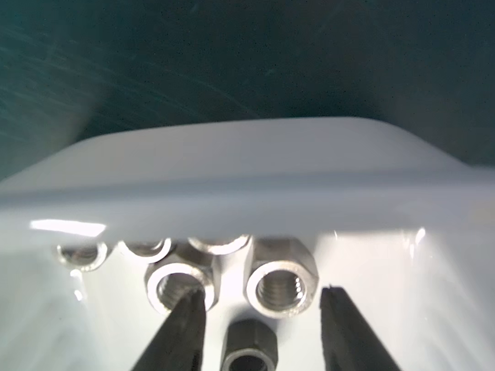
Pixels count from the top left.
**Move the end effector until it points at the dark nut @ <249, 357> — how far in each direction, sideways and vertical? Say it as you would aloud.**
Left: zero centimetres, down: three centimetres.

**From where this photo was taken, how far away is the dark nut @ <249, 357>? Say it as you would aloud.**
Eleven centimetres.

